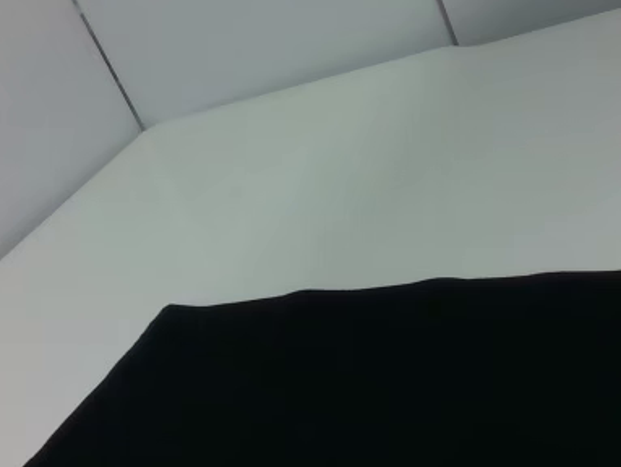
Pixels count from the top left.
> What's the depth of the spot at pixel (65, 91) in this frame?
~108.3 centimeters
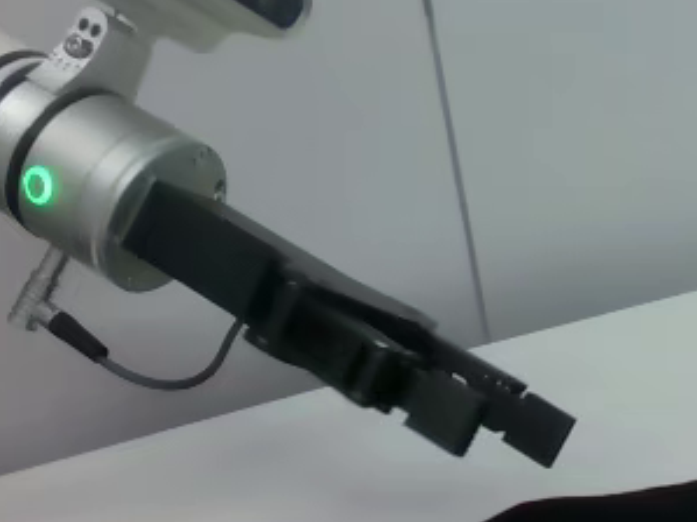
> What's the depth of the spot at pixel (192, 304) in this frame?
~86.5 centimeters
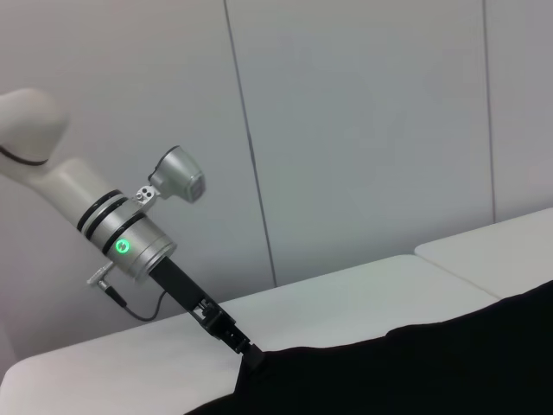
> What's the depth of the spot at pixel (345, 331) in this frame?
~63.4 centimeters
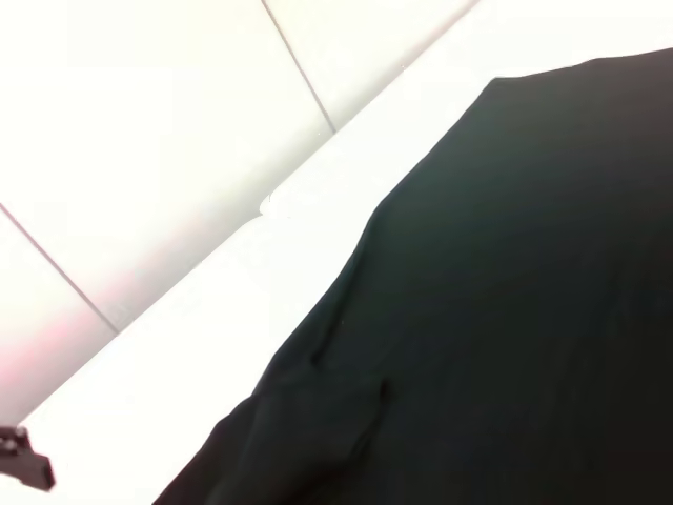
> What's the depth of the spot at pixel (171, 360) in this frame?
~61.8 centimeters
